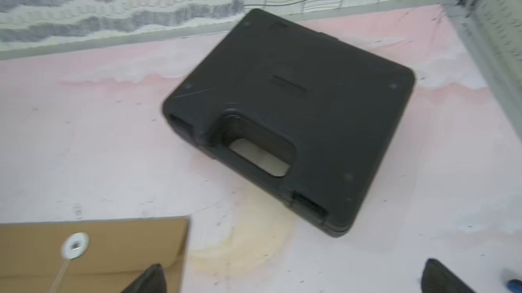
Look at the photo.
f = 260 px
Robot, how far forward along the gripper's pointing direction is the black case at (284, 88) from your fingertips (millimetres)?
210
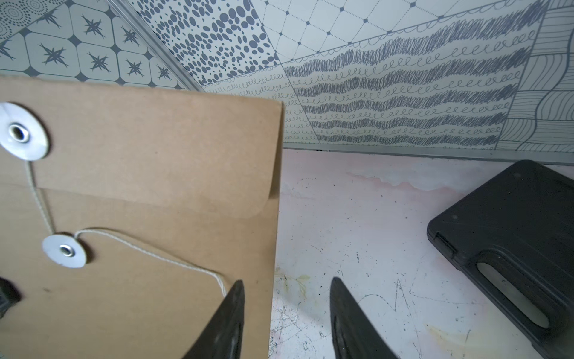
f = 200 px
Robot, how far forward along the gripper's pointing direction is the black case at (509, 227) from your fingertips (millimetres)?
166
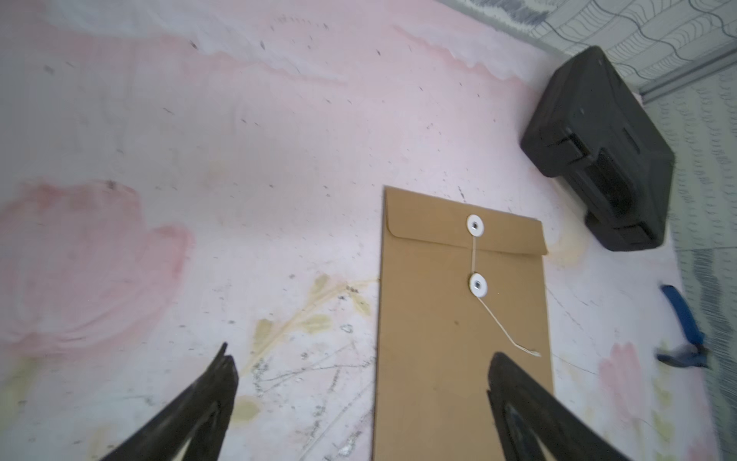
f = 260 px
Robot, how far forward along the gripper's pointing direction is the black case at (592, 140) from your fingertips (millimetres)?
271
